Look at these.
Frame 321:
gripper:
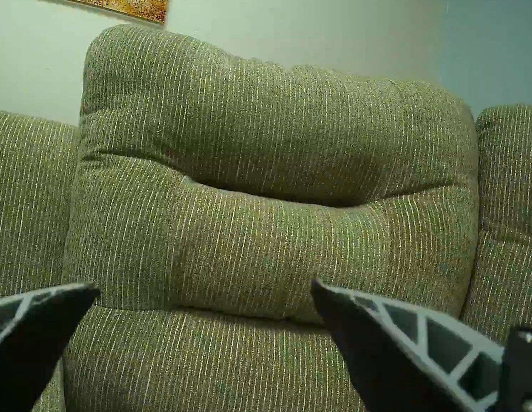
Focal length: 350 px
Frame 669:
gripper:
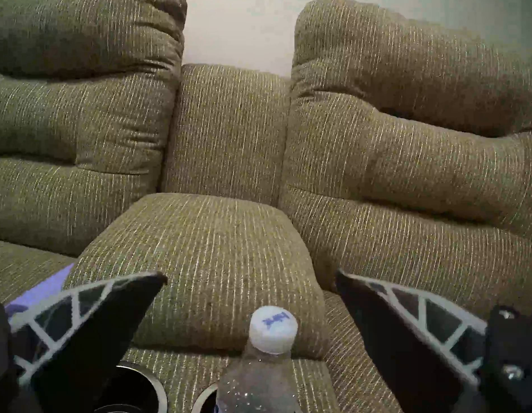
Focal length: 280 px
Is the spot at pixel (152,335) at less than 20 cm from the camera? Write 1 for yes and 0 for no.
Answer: 0
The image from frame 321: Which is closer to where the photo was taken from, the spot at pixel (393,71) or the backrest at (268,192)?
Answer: backrest at (268,192)
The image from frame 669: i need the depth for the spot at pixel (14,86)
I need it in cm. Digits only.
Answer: 50
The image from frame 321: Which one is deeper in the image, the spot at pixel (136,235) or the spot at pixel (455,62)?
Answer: spot at pixel (455,62)
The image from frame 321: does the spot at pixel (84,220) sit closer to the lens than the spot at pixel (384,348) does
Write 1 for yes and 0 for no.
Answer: 0
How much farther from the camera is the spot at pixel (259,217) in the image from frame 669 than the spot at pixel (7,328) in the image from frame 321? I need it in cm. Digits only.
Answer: 42
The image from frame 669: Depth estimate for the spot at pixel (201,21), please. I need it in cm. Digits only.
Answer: 86
